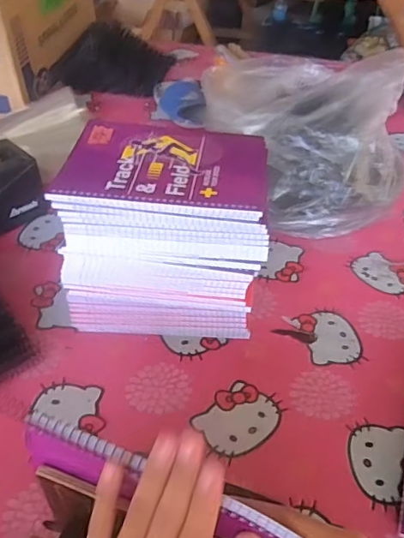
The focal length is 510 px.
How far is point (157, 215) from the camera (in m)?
0.499
